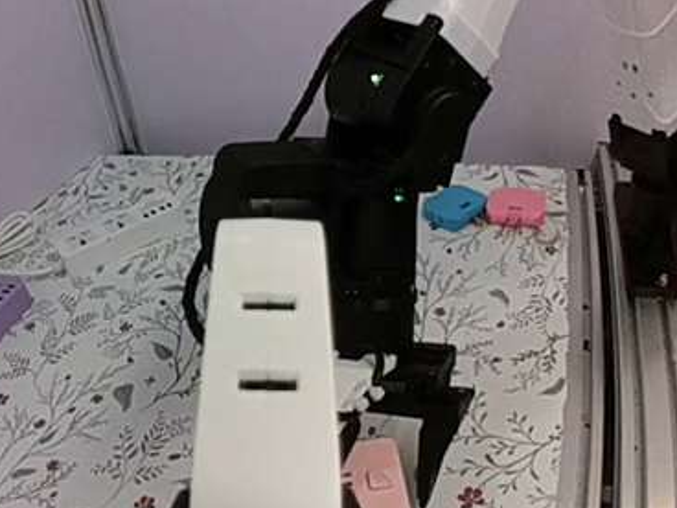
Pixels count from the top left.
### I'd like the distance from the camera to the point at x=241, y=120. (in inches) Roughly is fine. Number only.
37

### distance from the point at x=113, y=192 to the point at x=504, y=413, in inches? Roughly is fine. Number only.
24

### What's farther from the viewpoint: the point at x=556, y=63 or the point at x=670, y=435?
point at x=556, y=63

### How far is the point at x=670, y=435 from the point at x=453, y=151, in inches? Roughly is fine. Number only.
11

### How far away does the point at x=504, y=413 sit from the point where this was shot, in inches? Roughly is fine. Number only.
18

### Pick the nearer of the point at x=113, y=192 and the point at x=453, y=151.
point at x=453, y=151

